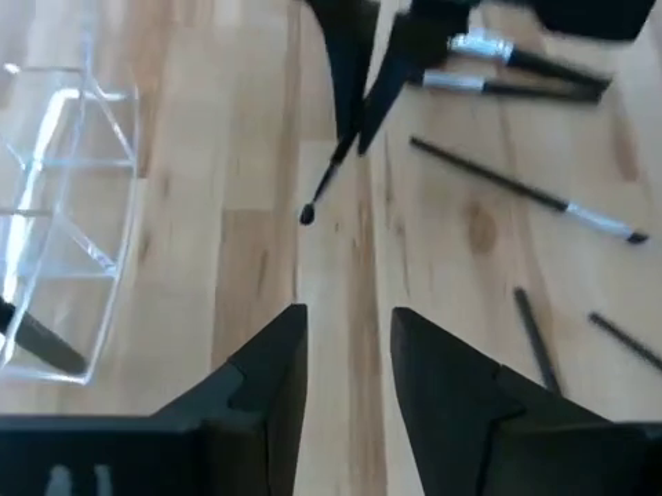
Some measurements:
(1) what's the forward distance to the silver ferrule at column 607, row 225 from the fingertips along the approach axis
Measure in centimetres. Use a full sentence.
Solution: Moving straight along its axis, the tool tip reaches the level of the silver ferrule at column 607, row 225 after 16.1 cm.
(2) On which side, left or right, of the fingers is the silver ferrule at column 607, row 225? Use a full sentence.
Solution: To line up with the silver ferrule at column 607, row 225, the gripper must shift right.
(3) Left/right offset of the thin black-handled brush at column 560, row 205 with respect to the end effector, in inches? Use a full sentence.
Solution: Centering the tool tip on the thin black-handled brush at column 560, row 205 calls for a sideways translation of 5.4 in right.
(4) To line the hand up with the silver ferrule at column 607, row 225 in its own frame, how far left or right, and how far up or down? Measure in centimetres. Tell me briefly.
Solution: Move the gripper 16.4 cm right and 2.1 cm down.
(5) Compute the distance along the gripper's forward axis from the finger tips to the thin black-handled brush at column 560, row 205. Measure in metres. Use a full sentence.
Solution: The along-axis distance from the fingertips to the thin black-handled brush at column 560, row 205 works out to 0.168 m.
